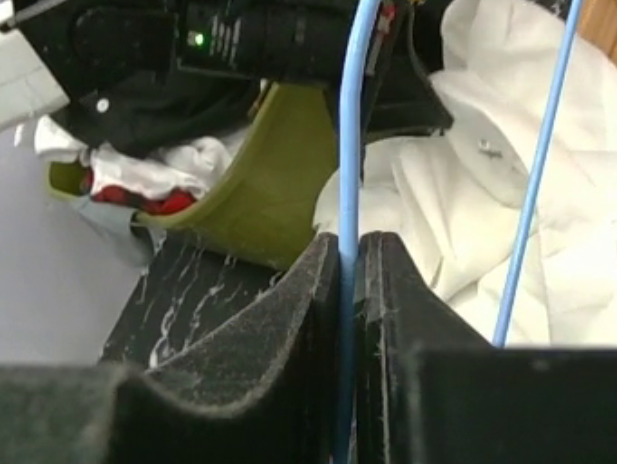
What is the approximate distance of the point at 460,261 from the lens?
1.692 feet

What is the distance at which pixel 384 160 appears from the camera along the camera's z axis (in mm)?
563

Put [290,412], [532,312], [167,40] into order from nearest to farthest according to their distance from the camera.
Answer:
[290,412] → [167,40] → [532,312]

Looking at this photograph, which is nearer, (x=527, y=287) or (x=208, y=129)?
(x=527, y=287)

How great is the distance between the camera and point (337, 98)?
0.484 metres

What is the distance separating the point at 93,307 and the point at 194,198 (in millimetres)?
382

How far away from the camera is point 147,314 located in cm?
87.5

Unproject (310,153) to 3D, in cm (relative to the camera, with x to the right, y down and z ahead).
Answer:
(0.2, -6.7, 60.6)

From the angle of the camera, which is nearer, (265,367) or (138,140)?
(265,367)

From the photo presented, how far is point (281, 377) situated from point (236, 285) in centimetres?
70.9

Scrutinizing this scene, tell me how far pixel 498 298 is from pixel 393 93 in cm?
16.3

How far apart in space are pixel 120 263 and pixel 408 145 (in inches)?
21.28

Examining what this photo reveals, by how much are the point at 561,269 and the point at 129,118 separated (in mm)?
412

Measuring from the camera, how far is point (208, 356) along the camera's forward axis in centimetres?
8.5

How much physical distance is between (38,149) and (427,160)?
0.420 meters

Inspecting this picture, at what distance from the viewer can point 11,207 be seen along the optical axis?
2.828 feet

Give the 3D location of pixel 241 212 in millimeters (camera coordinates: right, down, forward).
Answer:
(-53, -16, 587)

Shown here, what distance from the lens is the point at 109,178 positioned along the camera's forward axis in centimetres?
68.7

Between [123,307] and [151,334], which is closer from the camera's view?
[151,334]

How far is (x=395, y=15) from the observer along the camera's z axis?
0.435m

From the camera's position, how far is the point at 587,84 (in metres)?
0.466

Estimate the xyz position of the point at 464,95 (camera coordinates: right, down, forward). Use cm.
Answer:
(11.3, -9.9, 50.3)

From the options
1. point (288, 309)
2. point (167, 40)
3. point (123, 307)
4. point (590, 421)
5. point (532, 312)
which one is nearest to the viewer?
point (590, 421)
